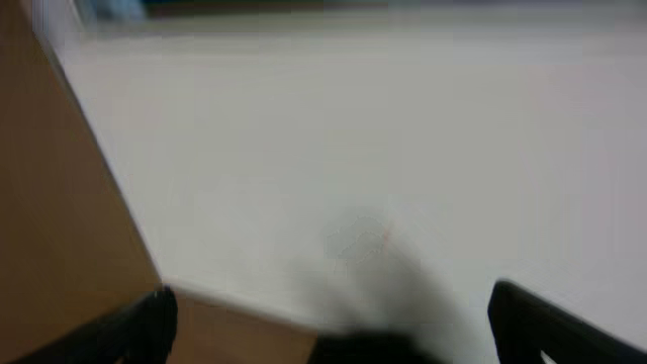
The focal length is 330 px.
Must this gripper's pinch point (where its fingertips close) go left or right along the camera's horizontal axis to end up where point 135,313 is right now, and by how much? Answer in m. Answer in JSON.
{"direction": "left", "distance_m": 0.043}

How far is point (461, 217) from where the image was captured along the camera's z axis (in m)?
0.293

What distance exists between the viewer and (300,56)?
0.912 feet

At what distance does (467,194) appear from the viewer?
28.0cm

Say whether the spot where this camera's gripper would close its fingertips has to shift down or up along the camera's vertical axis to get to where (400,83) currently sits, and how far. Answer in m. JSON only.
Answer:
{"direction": "up", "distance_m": 0.112}

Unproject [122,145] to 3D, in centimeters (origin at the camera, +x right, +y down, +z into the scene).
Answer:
(-24.5, -4.5, 39.3)

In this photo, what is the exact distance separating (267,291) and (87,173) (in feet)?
0.869

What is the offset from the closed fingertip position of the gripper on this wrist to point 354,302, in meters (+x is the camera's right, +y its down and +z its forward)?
(0.035, 0.112, 0.299)

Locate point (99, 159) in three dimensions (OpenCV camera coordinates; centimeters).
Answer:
(-27.5, -2.8, 39.5)

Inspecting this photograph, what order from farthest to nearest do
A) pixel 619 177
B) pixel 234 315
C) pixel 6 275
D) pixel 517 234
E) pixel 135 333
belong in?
pixel 234 315, pixel 6 275, pixel 517 234, pixel 619 177, pixel 135 333

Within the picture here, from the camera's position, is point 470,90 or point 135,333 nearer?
point 135,333

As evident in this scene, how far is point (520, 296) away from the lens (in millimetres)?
81

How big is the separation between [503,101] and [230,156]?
0.848ft

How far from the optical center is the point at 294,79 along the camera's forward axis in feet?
0.946

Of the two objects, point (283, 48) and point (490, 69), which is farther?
point (283, 48)

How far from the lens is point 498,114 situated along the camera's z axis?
0.244 metres

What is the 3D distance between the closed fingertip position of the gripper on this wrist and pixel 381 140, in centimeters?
20.8

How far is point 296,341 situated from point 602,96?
1.381 feet

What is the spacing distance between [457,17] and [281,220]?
0.256 metres

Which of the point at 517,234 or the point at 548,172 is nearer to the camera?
the point at 548,172

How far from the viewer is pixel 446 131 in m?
0.263

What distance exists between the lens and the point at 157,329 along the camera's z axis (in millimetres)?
84

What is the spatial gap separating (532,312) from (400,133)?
0.703 feet

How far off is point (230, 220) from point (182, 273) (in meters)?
0.161

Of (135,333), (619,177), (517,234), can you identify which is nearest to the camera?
(135,333)

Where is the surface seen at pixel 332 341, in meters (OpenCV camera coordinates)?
(0.008, 0.208, 0.427)

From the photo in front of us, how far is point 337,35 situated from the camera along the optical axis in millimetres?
261
